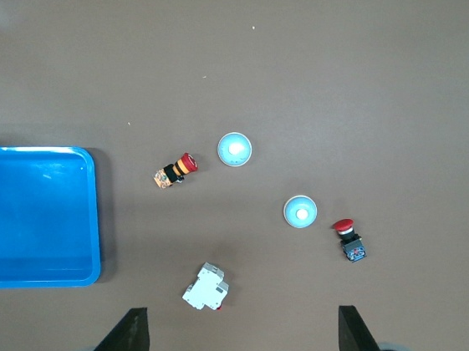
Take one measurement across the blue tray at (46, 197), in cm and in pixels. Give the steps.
Real size ≈ 26.1 cm
Opposite edges: (47, 147), (47, 286)
Size in pixels = 286 - 147 = 139 px
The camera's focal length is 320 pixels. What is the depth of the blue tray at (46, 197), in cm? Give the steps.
Distance = focal length · real size / size in pixels = 320 · 26.1 / 139 = 60.1 cm
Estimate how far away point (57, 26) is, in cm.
58.7
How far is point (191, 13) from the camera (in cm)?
58.9
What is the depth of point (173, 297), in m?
0.649
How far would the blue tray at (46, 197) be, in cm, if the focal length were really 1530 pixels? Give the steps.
Distance = focal length · real size / size in pixels = 1530 · 26.1 / 139 = 287.3 cm
